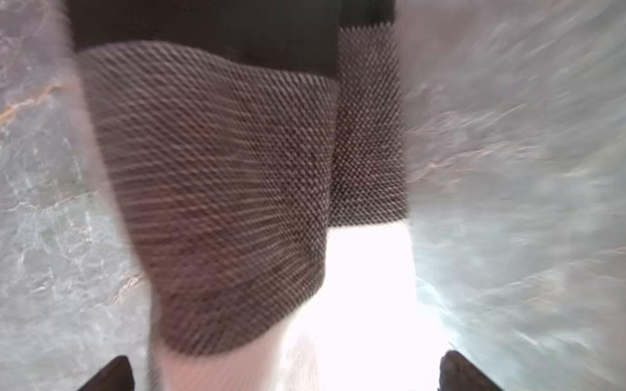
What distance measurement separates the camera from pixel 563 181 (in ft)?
0.490

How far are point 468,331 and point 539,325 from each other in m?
0.032

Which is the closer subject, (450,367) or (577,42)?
(450,367)

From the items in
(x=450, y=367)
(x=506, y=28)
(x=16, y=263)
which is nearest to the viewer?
(x=450, y=367)

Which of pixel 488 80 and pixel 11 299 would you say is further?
pixel 11 299

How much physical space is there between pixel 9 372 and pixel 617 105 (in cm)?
34.3

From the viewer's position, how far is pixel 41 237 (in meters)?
0.160

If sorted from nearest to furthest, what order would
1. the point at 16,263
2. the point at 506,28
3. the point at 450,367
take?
the point at 450,367, the point at 506,28, the point at 16,263

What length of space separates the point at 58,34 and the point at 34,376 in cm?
18.4

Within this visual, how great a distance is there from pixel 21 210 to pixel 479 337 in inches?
9.84

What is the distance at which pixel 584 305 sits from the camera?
15.7 cm

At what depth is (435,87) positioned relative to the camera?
0.145 meters

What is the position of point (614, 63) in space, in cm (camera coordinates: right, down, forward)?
(12.8, -5.3, 14.3)

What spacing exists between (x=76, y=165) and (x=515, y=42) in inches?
8.61

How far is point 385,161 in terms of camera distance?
146 millimetres

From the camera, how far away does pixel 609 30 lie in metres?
0.141

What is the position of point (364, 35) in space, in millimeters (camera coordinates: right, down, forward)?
(22, -67, 140)

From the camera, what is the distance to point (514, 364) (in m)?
0.161

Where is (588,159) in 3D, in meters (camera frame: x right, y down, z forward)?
(0.121, -0.015, 0.148)

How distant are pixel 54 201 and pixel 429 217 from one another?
0.196 metres

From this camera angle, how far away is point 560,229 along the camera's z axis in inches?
6.00

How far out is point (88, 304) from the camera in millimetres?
164

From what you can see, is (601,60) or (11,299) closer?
(601,60)
